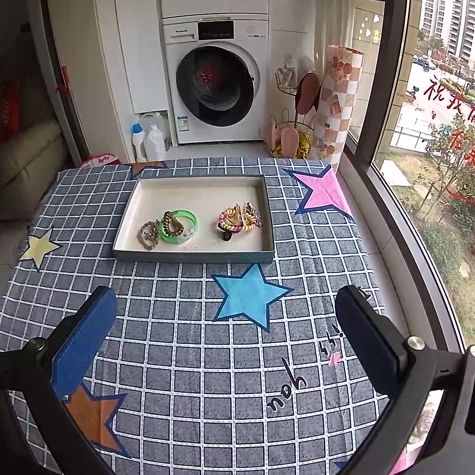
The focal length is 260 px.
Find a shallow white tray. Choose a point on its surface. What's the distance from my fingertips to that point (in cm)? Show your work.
Where the fingertips would meet: at (227, 286), depth ≈ 12.9 cm
Shallow white tray: at (205, 195), depth ≈ 57.2 cm
Forward = object depth - fingertip depth = 57.2 - 12.9 = 44.3 cm
Right of the fingertips ≈ -4.5 cm
Down from the fingertips ≈ -7.8 cm
Distance = √(forward² + right² + down²) = √(44.3² + (-4.5)² + (-7.8)²) = 45.2 cm
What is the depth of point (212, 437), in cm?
25.4
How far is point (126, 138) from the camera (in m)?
1.410
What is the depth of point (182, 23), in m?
1.119
